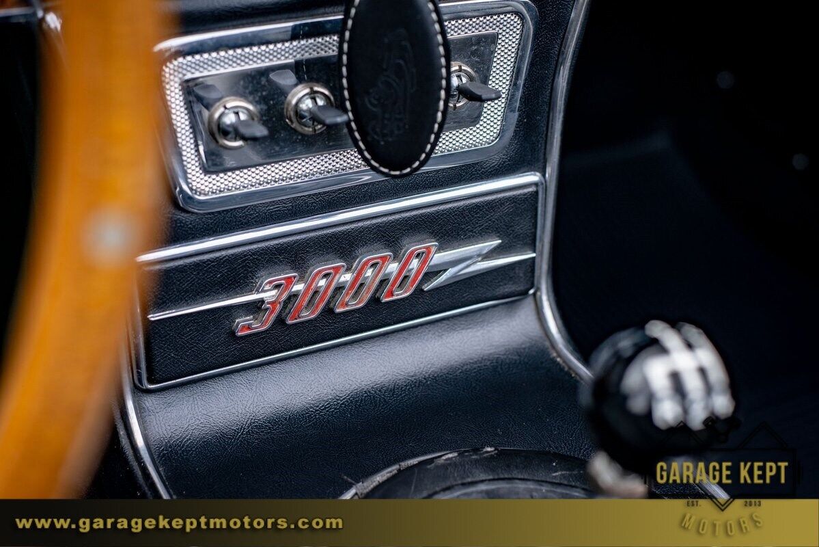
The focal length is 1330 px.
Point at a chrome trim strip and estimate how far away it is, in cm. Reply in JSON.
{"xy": [340, 219], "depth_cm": 58.7}
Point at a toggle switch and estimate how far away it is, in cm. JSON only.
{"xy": [307, 104], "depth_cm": 54.2}
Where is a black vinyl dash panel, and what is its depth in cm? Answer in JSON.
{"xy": [329, 246], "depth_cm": 59.1}
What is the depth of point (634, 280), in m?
0.753
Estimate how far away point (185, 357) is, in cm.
58.1
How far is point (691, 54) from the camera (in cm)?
78.9
